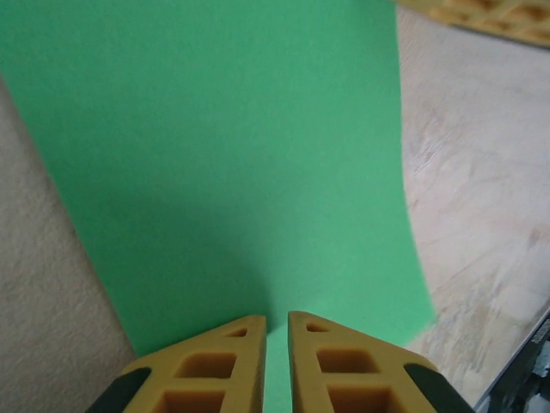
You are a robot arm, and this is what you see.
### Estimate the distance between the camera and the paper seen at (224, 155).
About 75 millimetres.

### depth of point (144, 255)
It's roughly 69 millimetres from the lens.

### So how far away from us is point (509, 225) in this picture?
Close to 209 millimetres.

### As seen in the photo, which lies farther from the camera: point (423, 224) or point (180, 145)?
Point (423, 224) is the more distant one.

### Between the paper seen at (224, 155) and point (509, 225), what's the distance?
I'd say 210 millimetres.

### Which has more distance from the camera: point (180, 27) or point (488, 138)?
Probably point (488, 138).

